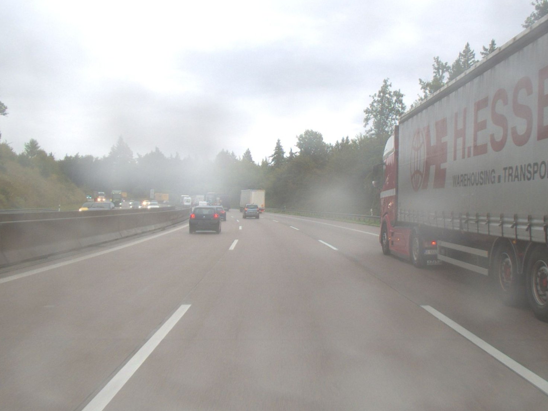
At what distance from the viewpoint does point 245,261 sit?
16608mm

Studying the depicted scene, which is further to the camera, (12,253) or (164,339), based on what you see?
(12,253)

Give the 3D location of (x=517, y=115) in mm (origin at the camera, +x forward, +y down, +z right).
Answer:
(9009, -1313, 3712)

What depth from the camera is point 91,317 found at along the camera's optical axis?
826cm

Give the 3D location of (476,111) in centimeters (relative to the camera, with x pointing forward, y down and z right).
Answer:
(1091, -166, 373)

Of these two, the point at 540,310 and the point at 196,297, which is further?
the point at 196,297

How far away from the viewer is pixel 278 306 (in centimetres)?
904

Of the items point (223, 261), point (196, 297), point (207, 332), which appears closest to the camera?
point (207, 332)

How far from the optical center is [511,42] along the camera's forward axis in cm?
919

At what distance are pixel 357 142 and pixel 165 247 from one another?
54463 mm

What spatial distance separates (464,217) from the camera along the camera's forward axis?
11474 millimetres

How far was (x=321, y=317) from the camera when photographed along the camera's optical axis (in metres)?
8.32

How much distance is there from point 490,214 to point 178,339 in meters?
5.85

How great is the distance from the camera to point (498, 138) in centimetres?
976

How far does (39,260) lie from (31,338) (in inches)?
402

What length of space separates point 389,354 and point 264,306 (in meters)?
3.28

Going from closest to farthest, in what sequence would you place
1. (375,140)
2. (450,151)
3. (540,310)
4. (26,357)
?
1. (26,357)
2. (540,310)
3. (450,151)
4. (375,140)

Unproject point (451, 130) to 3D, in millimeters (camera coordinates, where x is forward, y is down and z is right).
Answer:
(12398, -1488, 3717)

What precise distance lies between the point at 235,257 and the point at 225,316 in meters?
9.64

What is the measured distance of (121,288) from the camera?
36.6 feet

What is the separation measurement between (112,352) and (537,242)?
587cm

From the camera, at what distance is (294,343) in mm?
6698
